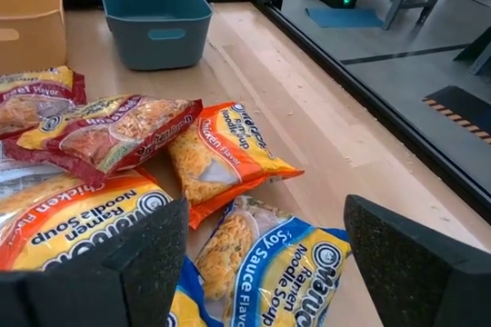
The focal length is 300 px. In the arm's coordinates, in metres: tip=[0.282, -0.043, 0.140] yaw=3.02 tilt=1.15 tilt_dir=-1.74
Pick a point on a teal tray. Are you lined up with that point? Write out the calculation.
Teal tray: pixel (157, 33)
Spot straight below the gripper: (237, 314)
Gap right in the picture ~ -0.109 m
Gap up in the picture ~ 0.326 m
Picture right, in the arm's axes = (cos(yaw), sin(yaw)) = (cos(3.02), sin(3.02)) = (-0.993, 0.121)
Picture up, in the arm's axes = (-sin(yaw), cos(yaw)) = (-0.121, -0.993)
Move = gap right * picture right + gap up * picture up = -0.109 * (-0.993, 0.121) + 0.326 * (-0.121, -0.993) = (0.069, -0.337) m
New position = tip + move = (0.282, -0.043) + (0.069, -0.337) = (0.351, -0.380) m
Length of the move = sqrt(0.069**2 + (-0.337)**2) = 0.344 m
Lined up (within 0.02 m)? 0.344 >= 0.02, so no
